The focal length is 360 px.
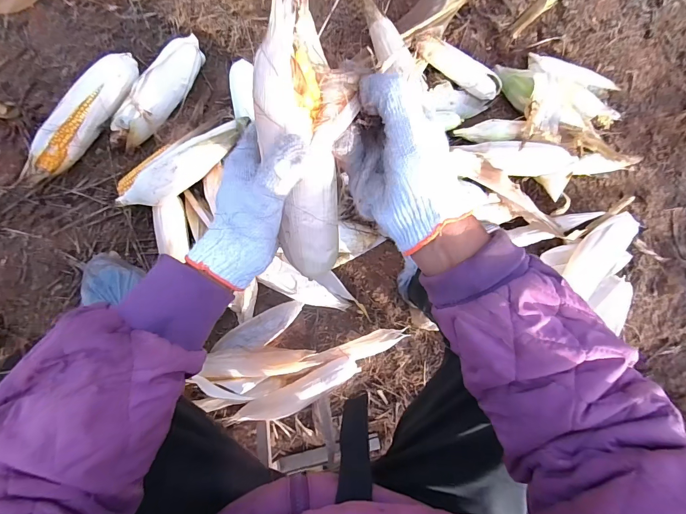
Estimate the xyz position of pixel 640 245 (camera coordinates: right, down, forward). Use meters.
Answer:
(0.668, -0.027, 0.812)

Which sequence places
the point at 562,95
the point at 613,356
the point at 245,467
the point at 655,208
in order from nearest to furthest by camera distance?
the point at 613,356
the point at 245,467
the point at 562,95
the point at 655,208

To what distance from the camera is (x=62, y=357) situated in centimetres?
23.2

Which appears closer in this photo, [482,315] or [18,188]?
[482,315]

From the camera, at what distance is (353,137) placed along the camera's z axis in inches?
9.62

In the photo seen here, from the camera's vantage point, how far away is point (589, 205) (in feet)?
2.566

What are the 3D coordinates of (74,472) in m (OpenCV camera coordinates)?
(-0.161, 0.130, 0.218)

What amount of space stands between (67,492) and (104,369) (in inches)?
2.75

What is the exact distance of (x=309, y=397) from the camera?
0.648 metres

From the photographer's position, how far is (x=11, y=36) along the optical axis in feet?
2.126

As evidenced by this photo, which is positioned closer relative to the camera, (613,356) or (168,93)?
(613,356)

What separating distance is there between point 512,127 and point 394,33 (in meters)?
0.279

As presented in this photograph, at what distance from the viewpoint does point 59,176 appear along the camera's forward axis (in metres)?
0.668

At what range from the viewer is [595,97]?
76.1cm

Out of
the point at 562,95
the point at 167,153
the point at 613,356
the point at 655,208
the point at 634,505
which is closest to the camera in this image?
the point at 634,505

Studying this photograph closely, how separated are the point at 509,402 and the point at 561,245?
61.8 centimetres

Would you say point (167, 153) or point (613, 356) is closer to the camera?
point (613, 356)

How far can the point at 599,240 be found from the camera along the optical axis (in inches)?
29.14

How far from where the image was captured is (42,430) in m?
0.215

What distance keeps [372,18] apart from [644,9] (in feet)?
2.032

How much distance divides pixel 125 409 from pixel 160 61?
62.4cm

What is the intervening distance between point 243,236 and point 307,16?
0.142 metres

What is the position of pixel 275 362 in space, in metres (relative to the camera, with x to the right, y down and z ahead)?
(-0.119, 0.185, 0.635)
